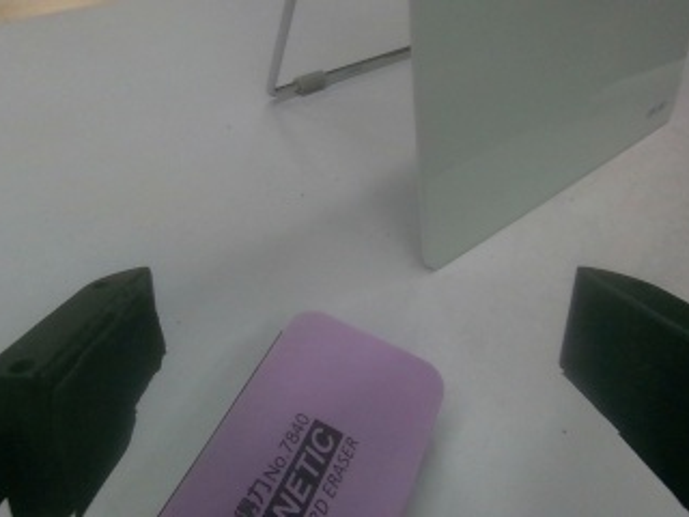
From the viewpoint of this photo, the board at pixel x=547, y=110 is 208 mm away.
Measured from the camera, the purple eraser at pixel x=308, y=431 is 119 mm away.
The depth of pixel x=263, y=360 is 130 mm.
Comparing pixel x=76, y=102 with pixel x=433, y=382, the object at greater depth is pixel x=76, y=102.
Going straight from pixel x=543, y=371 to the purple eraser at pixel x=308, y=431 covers 101 mm.
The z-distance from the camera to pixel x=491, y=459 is 155 mm.
